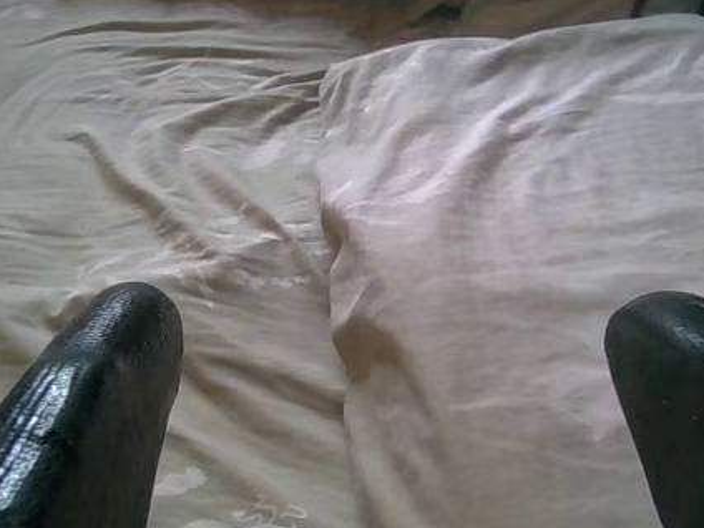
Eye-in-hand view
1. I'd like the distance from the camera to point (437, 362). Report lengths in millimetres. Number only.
334
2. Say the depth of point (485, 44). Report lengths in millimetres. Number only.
617
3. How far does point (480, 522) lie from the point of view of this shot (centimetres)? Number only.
28.0
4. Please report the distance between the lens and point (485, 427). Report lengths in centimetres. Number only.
30.6
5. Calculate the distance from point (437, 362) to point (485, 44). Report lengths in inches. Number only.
15.2
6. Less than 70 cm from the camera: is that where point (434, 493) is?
Yep
